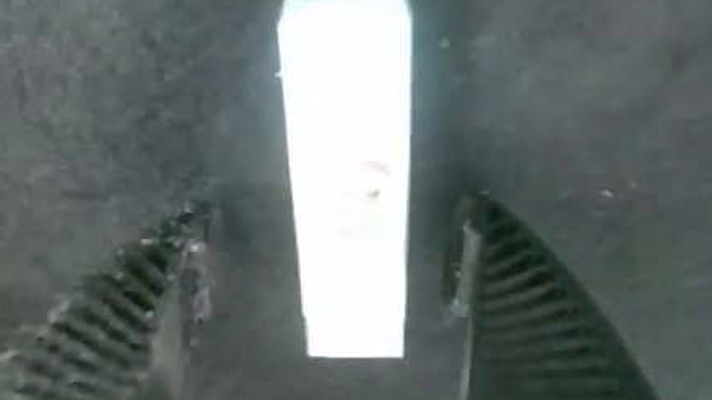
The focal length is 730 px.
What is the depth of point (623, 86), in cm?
11.0
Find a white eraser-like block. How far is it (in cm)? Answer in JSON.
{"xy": [343, 33], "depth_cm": 9.9}
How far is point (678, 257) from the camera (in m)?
0.123
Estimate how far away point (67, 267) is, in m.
0.139
